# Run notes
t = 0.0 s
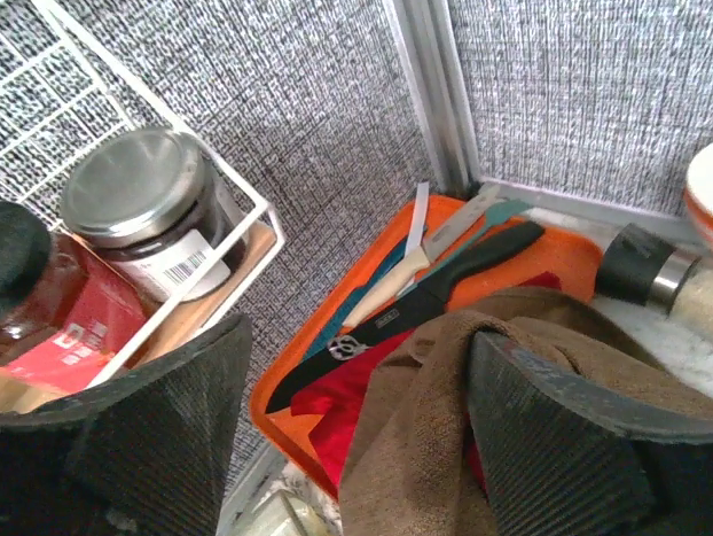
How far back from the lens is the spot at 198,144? 20.7 cm.
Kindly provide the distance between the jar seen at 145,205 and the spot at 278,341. 27.0 cm.
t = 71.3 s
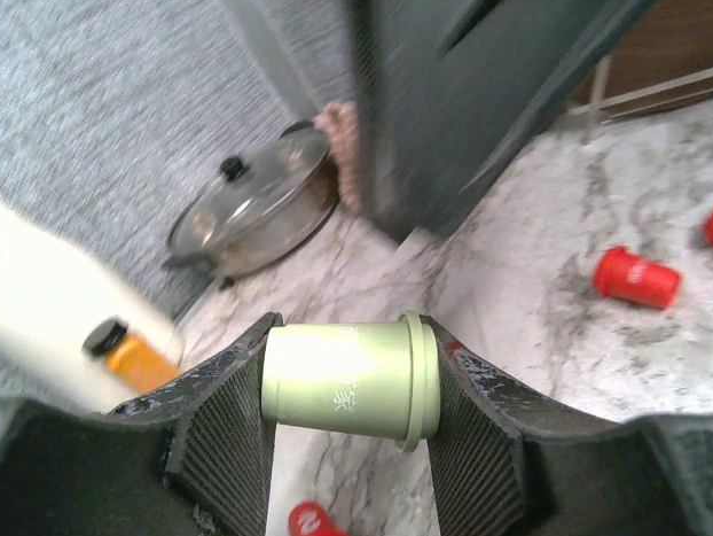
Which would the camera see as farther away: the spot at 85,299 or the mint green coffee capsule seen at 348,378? The spot at 85,299.
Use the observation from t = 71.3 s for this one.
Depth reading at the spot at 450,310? 37.5 cm.
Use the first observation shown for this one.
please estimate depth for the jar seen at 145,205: 18.9 cm.
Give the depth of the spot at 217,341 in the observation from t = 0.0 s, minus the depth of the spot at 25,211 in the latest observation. -43.6 cm.
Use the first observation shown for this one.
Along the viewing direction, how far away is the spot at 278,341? 44.0 cm.
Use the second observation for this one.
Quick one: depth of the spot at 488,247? 41.0 cm.
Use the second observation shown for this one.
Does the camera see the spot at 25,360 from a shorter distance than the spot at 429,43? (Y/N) N.
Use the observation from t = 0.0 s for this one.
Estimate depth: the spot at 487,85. 46.1 cm.
